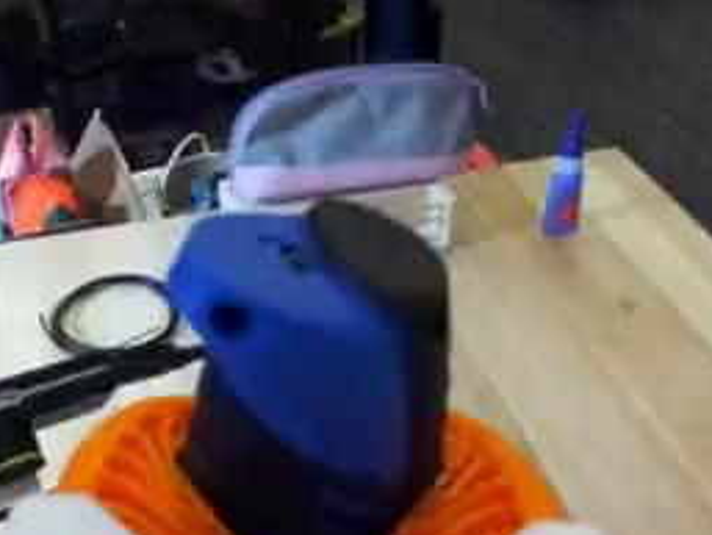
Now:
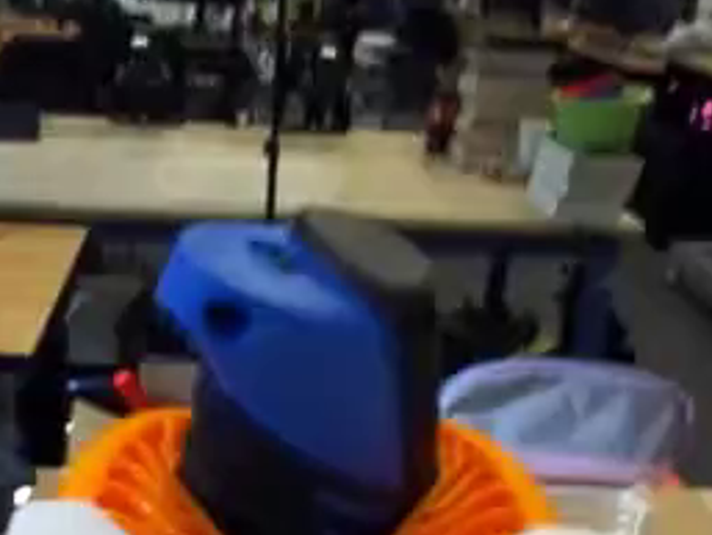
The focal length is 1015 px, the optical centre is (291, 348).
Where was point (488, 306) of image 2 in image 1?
out of view
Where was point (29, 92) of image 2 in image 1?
out of view
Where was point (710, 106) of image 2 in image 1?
out of view
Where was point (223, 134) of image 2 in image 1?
out of view
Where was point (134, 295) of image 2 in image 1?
out of view
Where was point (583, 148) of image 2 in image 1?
out of view
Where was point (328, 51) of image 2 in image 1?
out of view
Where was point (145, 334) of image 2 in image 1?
out of view
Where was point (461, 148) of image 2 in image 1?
out of view
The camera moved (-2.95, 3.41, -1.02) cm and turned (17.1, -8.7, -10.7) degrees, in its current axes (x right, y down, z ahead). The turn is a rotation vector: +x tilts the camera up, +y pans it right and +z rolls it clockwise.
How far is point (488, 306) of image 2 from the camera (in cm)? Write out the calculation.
In image 1: out of view, so can't triangulate
Depth ≈ 294.3 cm
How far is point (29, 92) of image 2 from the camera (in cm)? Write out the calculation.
In image 1: out of view, so can't triangulate
Depth ≈ 404.2 cm
